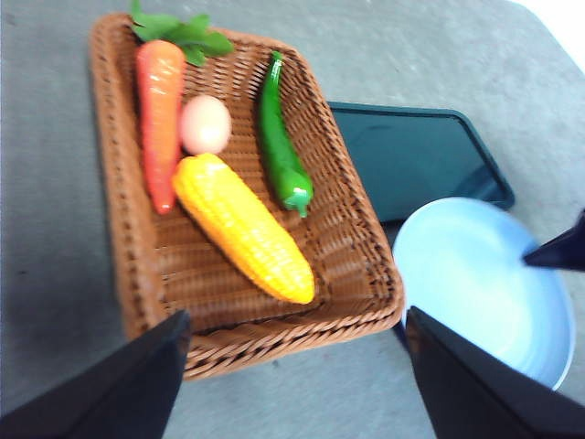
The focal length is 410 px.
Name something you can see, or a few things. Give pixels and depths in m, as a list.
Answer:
- black tray (411, 155): 0.514 m
- wicker basket (138, 284): 0.238 m
- green pepper (279, 151): 0.373 m
- egg (206, 124): 0.342 m
- corn (242, 228): 0.296 m
- carrot (160, 113): 0.325 m

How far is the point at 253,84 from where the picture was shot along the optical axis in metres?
0.425

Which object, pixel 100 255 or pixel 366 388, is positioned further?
pixel 366 388

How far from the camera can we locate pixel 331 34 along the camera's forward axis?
1.918 feet

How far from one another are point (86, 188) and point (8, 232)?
6.1 centimetres

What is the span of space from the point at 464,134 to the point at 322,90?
222 millimetres

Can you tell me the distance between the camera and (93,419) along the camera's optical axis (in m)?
0.075

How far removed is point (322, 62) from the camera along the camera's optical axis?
54.1 centimetres

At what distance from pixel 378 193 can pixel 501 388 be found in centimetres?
38.2

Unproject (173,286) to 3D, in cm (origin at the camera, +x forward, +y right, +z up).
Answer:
(30.0, -9.1, -4.8)

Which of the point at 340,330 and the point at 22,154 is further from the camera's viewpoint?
the point at 22,154

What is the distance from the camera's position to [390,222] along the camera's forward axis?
0.435m

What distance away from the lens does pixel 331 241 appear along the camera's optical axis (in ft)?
1.173

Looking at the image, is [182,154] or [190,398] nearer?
[190,398]

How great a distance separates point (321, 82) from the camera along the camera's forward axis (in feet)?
1.700

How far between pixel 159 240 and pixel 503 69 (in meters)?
0.722

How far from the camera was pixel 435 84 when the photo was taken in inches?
24.95

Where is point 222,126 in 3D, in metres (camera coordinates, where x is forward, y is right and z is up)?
(0.350, -0.065, 0.079)
